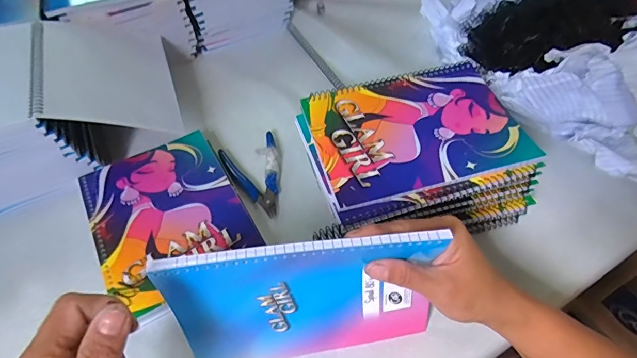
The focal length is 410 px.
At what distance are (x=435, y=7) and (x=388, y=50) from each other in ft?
0.364

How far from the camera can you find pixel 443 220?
28.7cm

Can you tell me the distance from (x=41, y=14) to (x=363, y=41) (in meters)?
0.445

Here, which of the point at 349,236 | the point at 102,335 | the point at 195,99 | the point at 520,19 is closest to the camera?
the point at 102,335

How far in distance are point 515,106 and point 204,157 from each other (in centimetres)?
36.4

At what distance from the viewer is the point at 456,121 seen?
15.98 inches

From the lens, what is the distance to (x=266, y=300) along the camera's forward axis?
0.308 metres

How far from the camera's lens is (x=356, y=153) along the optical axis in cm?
38.8

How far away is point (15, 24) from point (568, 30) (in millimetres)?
657

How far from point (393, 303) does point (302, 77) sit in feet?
1.236

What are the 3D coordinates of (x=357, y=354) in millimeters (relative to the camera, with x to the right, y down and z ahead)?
(34, 152, 357)

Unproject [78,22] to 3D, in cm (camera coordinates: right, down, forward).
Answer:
(-31.0, -20.2, 53.1)

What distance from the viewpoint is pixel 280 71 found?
0.621m

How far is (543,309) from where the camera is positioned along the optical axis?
0.296m

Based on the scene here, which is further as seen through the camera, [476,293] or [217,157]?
[217,157]

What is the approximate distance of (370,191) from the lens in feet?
1.182

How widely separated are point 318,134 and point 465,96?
0.525ft

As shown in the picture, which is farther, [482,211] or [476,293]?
[482,211]

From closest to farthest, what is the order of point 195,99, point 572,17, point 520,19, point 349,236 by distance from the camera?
1. point 349,236
2. point 572,17
3. point 520,19
4. point 195,99

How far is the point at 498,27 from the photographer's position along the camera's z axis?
53.7 cm

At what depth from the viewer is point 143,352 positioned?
36.5cm

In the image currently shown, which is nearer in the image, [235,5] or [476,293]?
[476,293]

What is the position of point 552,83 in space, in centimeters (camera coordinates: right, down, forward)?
(25.4, -10.3, 44.6)
